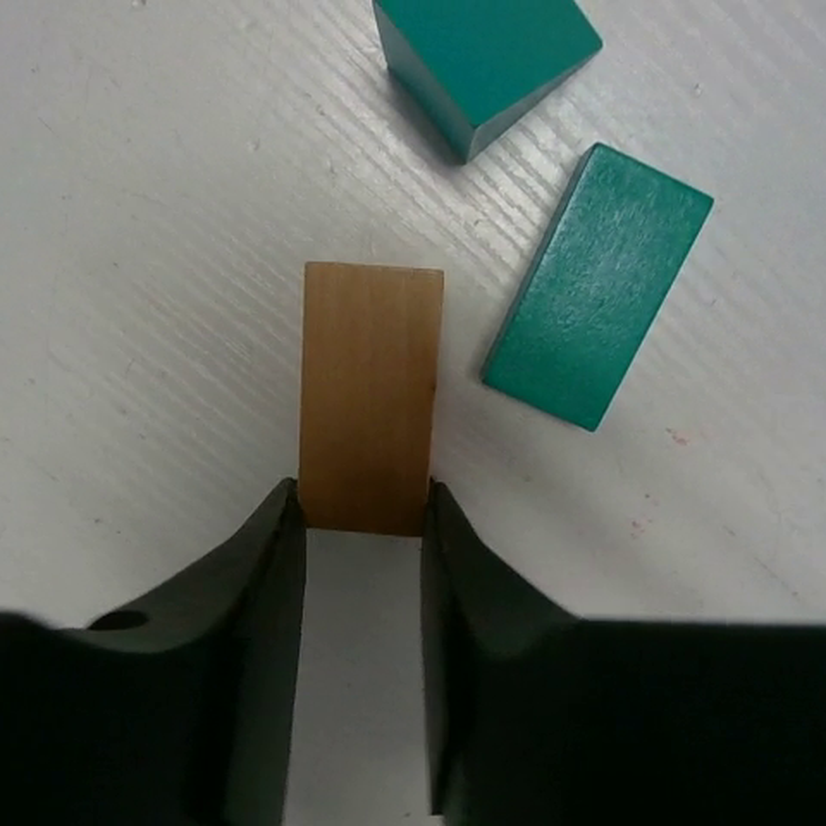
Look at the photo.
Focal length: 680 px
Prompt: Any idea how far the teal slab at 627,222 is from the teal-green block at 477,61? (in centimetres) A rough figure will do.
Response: 4

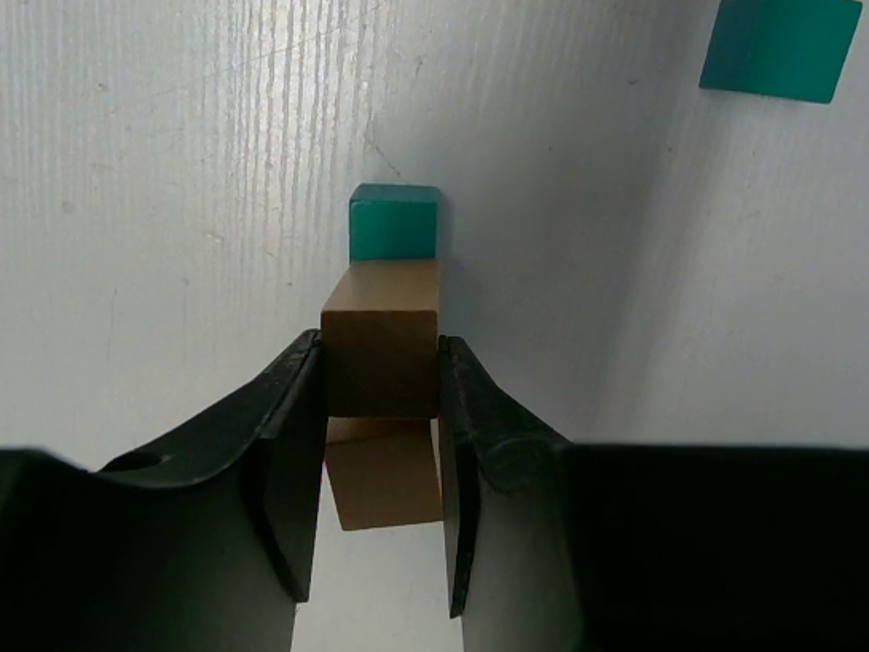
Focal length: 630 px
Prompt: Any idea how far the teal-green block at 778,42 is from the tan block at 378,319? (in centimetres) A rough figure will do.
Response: 12

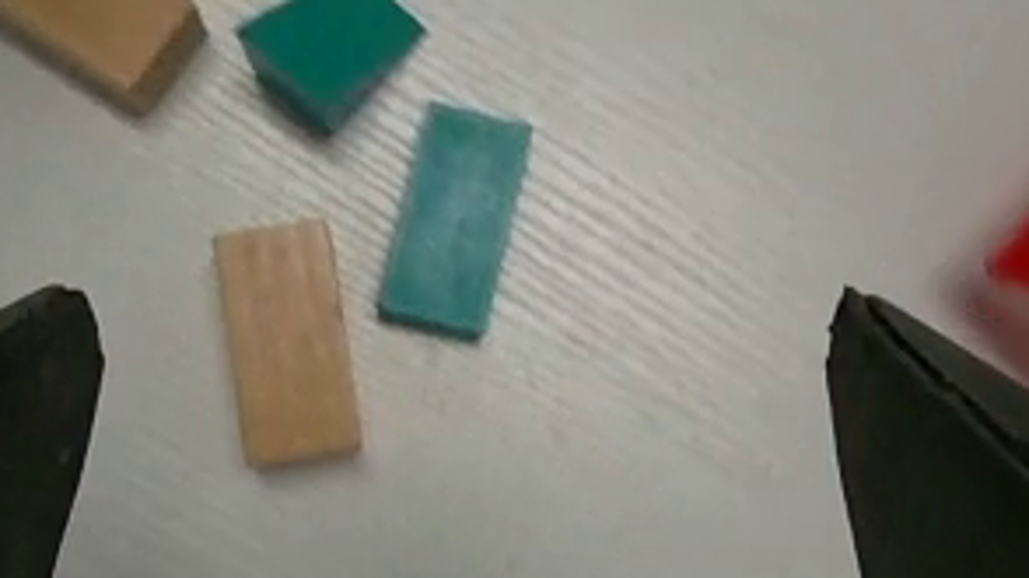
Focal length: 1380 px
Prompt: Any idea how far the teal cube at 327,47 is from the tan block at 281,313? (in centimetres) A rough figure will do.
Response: 6

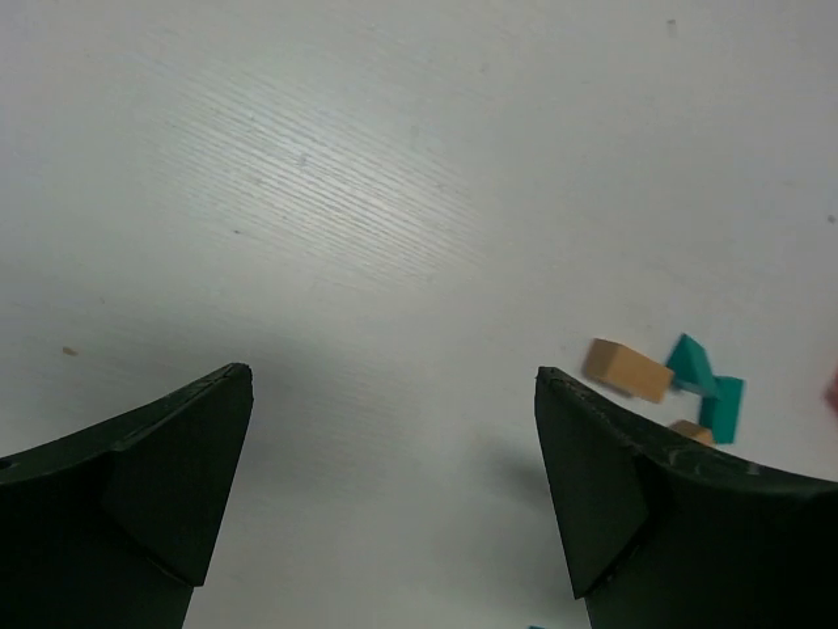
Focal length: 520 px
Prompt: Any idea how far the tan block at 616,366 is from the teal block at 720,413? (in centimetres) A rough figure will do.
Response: 11

